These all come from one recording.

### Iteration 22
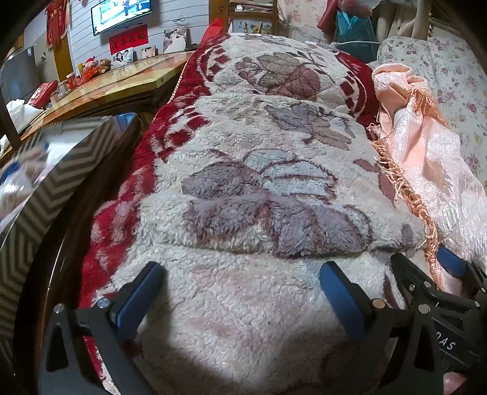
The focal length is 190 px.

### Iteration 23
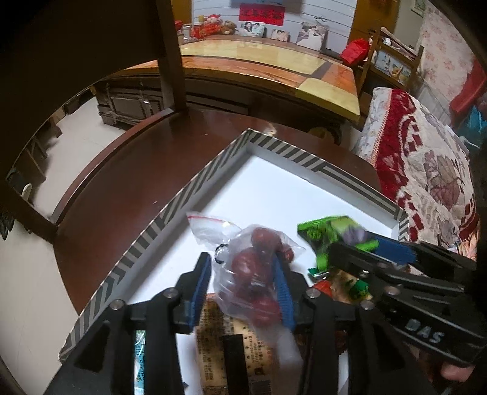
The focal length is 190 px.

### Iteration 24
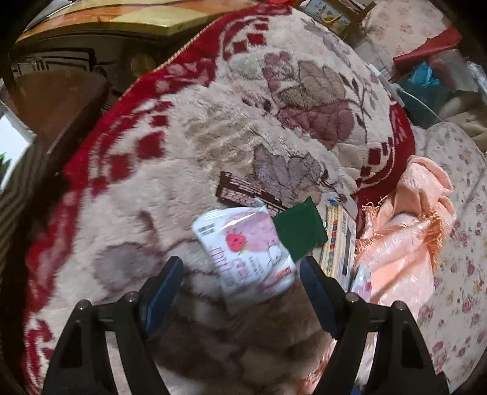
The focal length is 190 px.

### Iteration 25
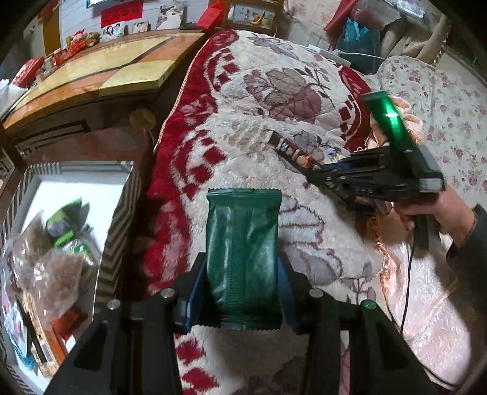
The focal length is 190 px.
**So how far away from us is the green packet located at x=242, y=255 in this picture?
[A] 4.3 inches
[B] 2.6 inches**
[A] 4.3 inches

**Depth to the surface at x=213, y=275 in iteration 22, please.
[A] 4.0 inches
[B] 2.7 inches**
[A] 4.0 inches

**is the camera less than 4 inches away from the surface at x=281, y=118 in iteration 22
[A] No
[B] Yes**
[A] No

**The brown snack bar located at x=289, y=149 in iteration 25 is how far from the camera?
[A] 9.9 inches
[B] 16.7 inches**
[A] 9.9 inches

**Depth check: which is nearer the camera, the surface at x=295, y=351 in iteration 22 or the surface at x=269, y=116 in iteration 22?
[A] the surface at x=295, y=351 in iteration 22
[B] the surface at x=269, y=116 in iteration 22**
[A] the surface at x=295, y=351 in iteration 22

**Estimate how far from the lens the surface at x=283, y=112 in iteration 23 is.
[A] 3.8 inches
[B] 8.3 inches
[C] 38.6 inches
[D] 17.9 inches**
[D] 17.9 inches

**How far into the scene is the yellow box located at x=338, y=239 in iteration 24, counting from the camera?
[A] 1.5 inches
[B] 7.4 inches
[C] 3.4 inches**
[B] 7.4 inches

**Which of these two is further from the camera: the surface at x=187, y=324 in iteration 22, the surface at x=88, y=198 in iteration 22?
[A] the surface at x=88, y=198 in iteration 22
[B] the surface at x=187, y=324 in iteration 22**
[A] the surface at x=88, y=198 in iteration 22

